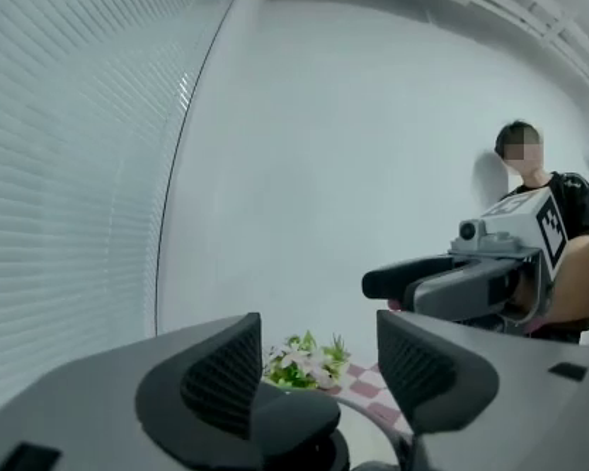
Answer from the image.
How much more distant from the viewpoint is point (442, 34) than point (306, 364)? Answer in cm. Roughly is fine. Use a full sentence.
Answer:
From the viewpoint, point (442, 34) is farther than point (306, 364) by approximately 34 centimetres.
Estimate the camera's range to point (247, 85). Answer in cm. Roughly is fine. Use a full sentence.
Answer:
The scene depth at point (247, 85) is 83 centimetres.
camera to point (234, 136) distance pls
Answer in cm. Roughly is fine. Use a full sentence.
Answer:
From the viewpoint of this photo, point (234, 136) is 84 centimetres away.
Distance, point (247, 85) to point (142, 316)? Answer in cm. Roughly is fine. Use a full sentence.
Answer:
The real-world distance between point (247, 85) and point (142, 316) is approximately 98 centimetres.
Quick one: depth of point (218, 260)? Answer in cm. Roughly is fine. Use a full sentence.
Answer:
Measured from the camera, point (218, 260) is 85 centimetres away.
If you measured straight from point (306, 364) to point (293, 126) with a ruler, what would you get? Answer in cm. Roughly is fine. Use a full sentence.
Answer:
The direct distance between point (306, 364) and point (293, 126) works out to 84 centimetres.
